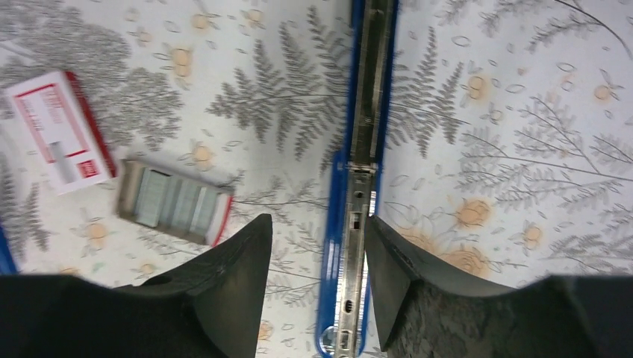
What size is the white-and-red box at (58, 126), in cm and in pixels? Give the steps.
True span: about 6.8 cm
Edge pixels: (37, 77), (85, 186)
Span in the image = sqrt((85 - 37)^2 + (186 - 77)^2) = 119 px
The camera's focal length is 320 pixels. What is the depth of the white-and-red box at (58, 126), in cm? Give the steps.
Depth = focal length * true span / span in the image = 320 * 6.8 / 119 = 18.3 cm
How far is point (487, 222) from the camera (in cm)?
21.6
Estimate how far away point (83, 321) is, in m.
0.04
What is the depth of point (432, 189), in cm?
21.2
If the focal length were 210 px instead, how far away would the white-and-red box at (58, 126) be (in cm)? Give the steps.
Depth = focal length * true span / span in the image = 210 * 6.8 / 119 = 12.0 cm
